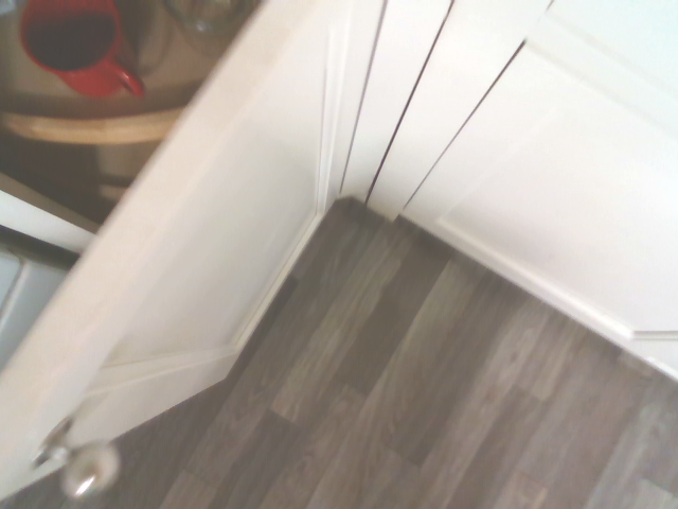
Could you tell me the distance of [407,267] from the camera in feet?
3.519

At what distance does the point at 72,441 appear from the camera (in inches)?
12.60

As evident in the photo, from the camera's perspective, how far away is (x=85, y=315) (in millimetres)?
259

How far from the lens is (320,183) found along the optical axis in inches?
29.87

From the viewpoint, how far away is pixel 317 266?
1064 millimetres

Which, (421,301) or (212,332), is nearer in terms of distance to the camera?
(212,332)

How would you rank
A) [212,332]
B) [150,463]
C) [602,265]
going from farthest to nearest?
1. [150,463]
2. [602,265]
3. [212,332]

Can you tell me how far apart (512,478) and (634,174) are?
66.5 centimetres

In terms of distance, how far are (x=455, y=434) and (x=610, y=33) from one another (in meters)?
0.780

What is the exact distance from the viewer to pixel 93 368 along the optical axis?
0.290 metres

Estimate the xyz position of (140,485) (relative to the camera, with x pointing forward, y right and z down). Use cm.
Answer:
(101.2, -31.2, 37.0)

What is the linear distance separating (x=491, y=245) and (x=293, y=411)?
0.411 m

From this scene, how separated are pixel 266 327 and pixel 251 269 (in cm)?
42.1

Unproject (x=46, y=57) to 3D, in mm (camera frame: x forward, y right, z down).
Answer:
(596, -270, -175)

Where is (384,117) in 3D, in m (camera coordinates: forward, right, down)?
(0.681, 0.046, -0.139)

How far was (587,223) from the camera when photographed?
687 millimetres

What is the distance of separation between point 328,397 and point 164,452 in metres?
0.271

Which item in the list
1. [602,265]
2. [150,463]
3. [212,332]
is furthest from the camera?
[150,463]

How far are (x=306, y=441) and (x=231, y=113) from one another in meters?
0.843

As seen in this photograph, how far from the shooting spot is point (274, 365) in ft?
3.421

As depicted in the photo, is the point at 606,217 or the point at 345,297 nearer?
the point at 606,217

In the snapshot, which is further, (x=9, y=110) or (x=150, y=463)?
(x=150, y=463)

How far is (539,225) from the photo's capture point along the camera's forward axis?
2.494 ft
